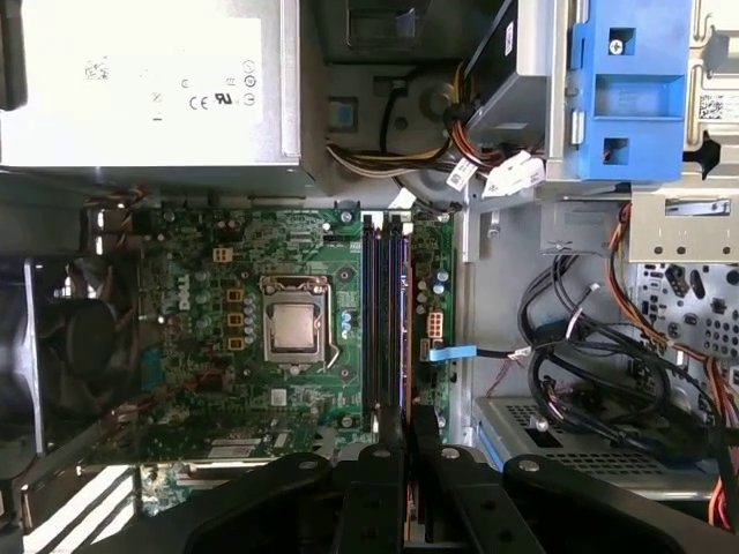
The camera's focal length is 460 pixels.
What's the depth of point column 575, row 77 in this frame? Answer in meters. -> The camera is 0.190 m from point column 575, row 77.
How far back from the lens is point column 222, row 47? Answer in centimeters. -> 19.1 cm, roughly.
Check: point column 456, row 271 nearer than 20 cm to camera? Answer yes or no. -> No
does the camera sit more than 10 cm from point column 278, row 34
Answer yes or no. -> Yes
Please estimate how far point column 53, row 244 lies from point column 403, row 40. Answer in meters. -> 0.213 m
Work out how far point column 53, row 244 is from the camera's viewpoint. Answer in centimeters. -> Roughly 24.9 cm from the viewpoint.
